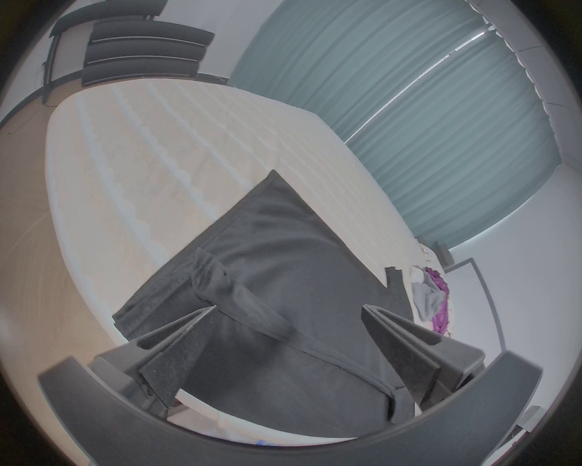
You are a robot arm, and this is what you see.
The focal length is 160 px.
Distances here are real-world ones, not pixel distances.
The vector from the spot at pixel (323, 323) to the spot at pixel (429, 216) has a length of 1882 mm.
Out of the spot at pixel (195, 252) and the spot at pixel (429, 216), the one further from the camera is the spot at pixel (429, 216).
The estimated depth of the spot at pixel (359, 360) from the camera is 194 mm.
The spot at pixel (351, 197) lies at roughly 503 mm from the camera.
